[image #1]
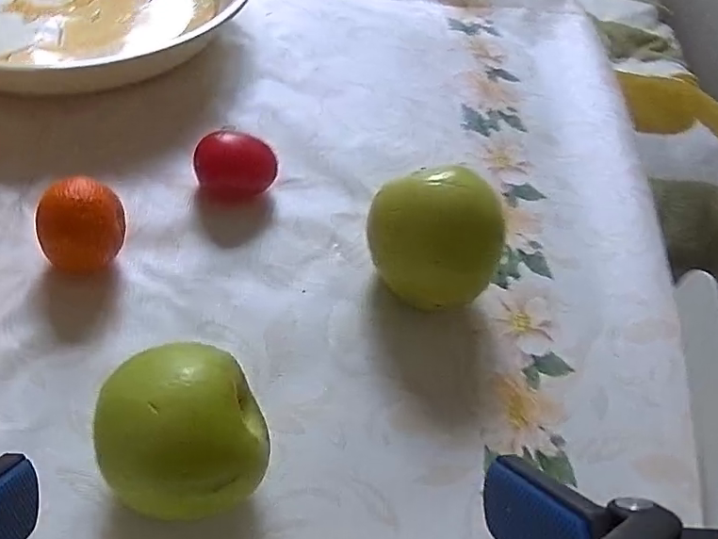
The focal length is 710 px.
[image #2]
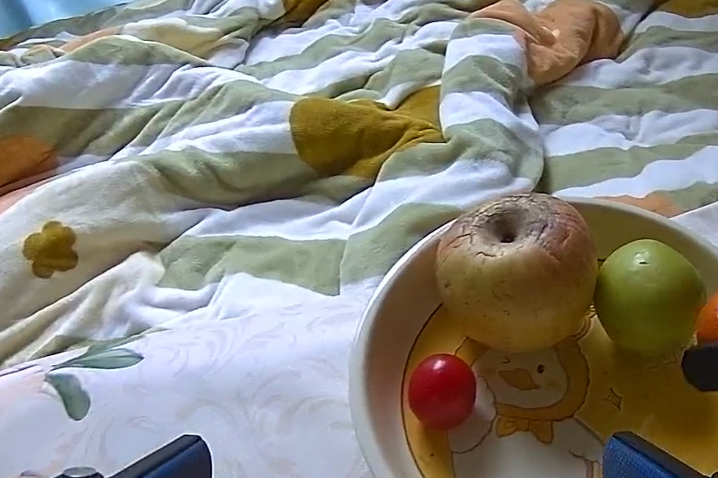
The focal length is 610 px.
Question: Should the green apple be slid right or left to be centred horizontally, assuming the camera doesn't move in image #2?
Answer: left

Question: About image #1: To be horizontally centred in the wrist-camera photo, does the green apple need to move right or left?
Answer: right

